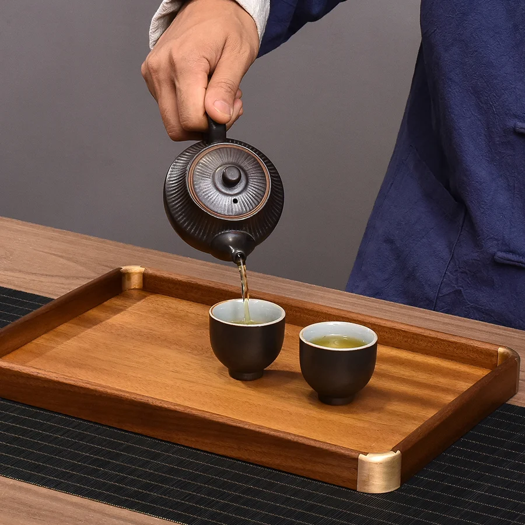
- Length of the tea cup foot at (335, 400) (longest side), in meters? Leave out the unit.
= 0.03
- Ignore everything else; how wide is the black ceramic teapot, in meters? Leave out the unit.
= 0.10
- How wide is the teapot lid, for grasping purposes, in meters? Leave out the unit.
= 0.07
